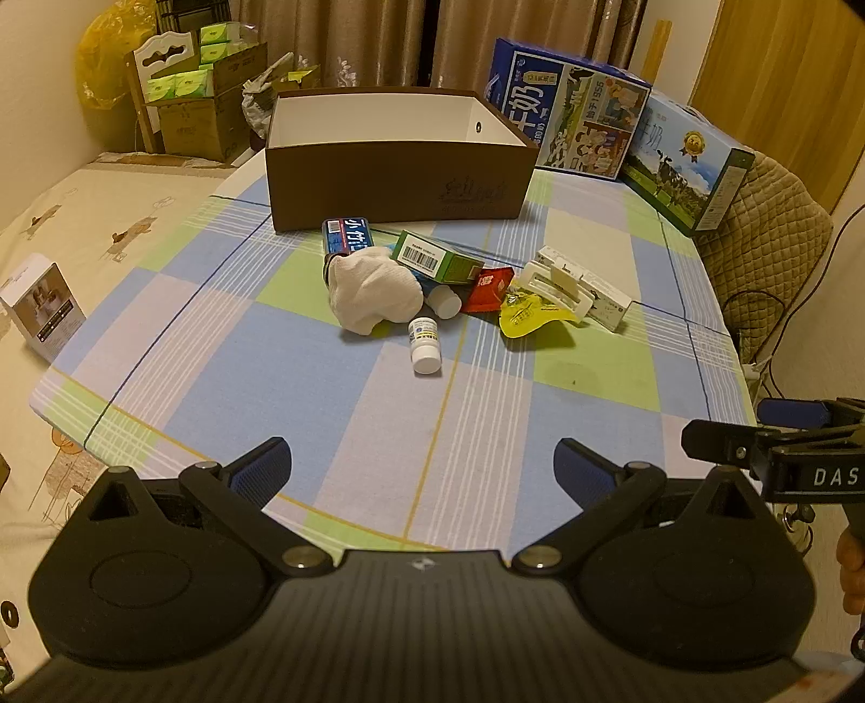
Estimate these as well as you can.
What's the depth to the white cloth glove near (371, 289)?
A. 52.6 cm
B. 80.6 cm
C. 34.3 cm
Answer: C. 34.3 cm
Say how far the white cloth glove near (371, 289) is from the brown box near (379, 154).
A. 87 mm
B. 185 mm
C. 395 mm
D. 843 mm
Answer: B. 185 mm
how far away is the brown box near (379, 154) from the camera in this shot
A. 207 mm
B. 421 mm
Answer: B. 421 mm
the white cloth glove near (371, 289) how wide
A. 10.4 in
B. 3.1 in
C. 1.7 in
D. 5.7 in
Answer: B. 3.1 in
